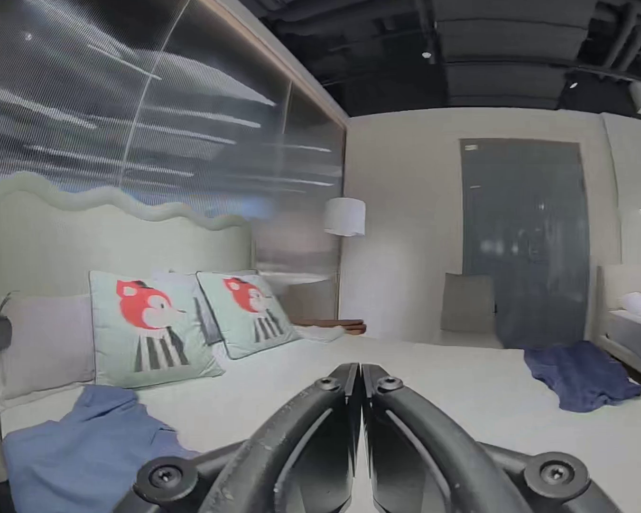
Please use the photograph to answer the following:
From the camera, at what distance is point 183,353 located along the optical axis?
2.418 feet

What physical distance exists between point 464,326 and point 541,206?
1.711 metres

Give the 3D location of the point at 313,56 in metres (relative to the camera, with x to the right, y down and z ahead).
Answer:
(-0.198, -2.765, 3.098)

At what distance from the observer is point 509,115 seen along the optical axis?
2253 mm

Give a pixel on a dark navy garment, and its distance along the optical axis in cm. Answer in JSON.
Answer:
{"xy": [580, 380], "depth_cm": 50.7}

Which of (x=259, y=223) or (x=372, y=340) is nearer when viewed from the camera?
(x=372, y=340)

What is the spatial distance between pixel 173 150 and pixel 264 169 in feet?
2.641

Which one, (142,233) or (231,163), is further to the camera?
(231,163)

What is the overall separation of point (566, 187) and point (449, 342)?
87.85 inches

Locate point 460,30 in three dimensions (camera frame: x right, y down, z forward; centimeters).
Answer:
(103.9, -185.0, 146.2)

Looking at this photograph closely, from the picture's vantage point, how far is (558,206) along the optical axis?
2010 mm

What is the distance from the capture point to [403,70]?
288.3 cm

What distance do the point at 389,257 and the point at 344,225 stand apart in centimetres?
83.6

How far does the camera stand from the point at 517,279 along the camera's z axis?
7.316 ft

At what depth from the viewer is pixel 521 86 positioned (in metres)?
1.866

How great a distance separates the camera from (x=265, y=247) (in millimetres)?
1988

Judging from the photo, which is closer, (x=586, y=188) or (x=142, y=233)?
(x=142, y=233)

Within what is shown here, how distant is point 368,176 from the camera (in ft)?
10.020
